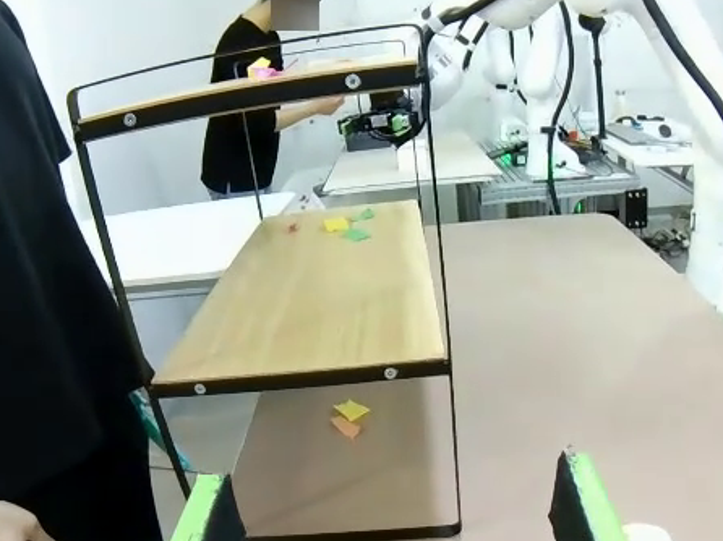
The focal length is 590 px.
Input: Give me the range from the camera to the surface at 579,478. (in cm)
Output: 11.8 centimeters.
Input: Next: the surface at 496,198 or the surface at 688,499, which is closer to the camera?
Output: The surface at 688,499.
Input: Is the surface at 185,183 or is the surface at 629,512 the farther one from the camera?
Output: The surface at 185,183.
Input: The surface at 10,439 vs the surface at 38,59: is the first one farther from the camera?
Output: No.
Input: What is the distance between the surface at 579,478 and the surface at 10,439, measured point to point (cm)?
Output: 59.9 centimeters.
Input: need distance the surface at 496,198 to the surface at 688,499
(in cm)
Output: 170.6 centimeters.
